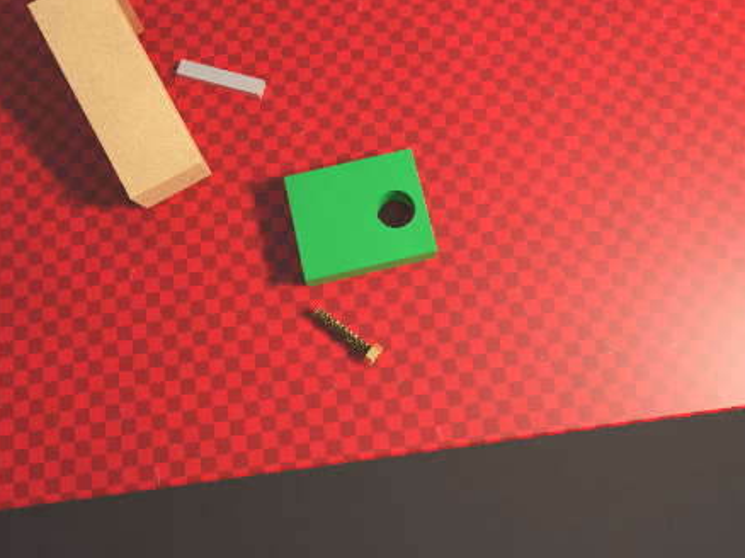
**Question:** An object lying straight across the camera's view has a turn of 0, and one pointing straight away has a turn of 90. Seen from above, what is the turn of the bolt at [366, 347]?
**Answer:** 37 degrees

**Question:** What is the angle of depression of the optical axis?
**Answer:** 80 degrees

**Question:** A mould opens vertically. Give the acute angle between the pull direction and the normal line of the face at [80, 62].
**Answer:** 9 degrees

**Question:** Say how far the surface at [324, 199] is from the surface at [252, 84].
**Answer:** 11cm

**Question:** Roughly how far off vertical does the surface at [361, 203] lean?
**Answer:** 90 degrees

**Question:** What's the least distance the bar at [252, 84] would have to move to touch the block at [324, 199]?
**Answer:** 7cm

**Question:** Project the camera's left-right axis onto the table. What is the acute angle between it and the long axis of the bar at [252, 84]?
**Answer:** 16 degrees

